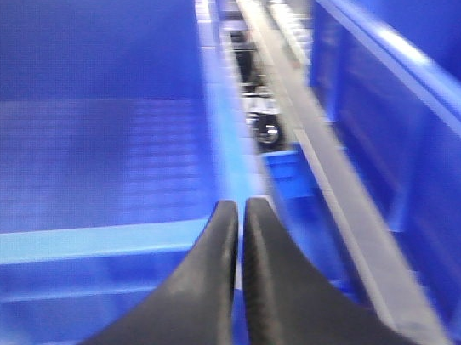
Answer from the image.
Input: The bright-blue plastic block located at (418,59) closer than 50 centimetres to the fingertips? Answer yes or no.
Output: Yes.
